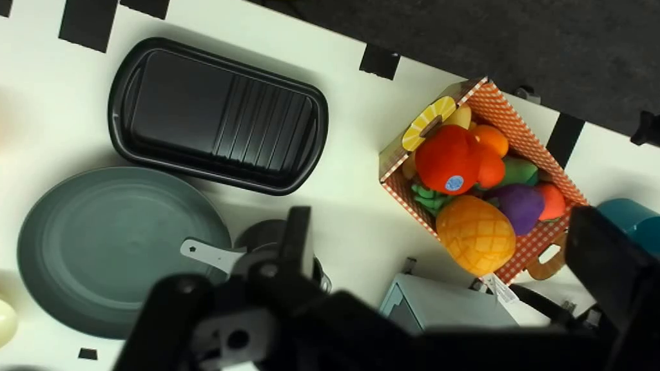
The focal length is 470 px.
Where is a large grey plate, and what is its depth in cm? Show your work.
Pixel: (109, 223)
Edge pixels: (32, 296), (203, 196)
Apparent size = √((203 - 32)² + (296 - 196)²) = 198 px
Actual size ≈ 24.2 cm
Depth = focal length × actual size / apparent size = 470 × 24.2 / 198 = 57.4 cm
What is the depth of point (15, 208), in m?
0.583
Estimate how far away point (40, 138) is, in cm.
56.0
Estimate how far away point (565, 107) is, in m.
1.738
